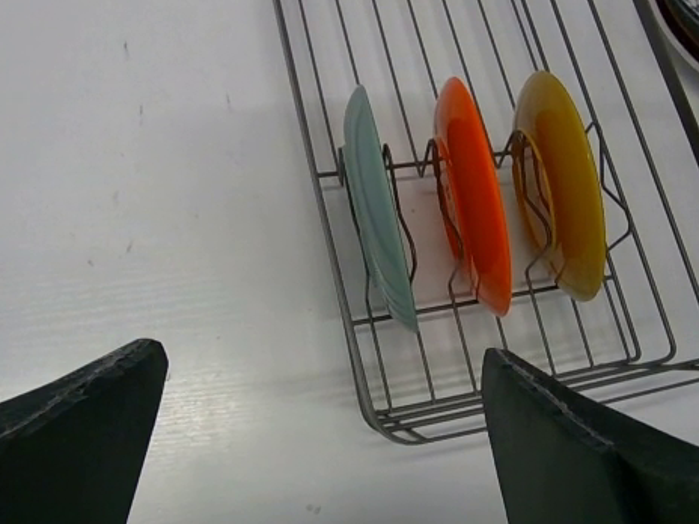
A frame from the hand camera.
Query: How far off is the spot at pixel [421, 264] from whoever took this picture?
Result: Looks like 17.0in.
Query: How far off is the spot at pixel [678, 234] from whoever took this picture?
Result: Looks like 19.0in.
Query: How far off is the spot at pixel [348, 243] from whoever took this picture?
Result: Looks like 16.8in.
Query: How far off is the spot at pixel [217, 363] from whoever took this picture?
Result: Looks like 15.2in.
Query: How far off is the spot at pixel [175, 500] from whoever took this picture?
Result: Looks like 14.0in.
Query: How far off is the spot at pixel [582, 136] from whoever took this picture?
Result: Looks like 12.6in.
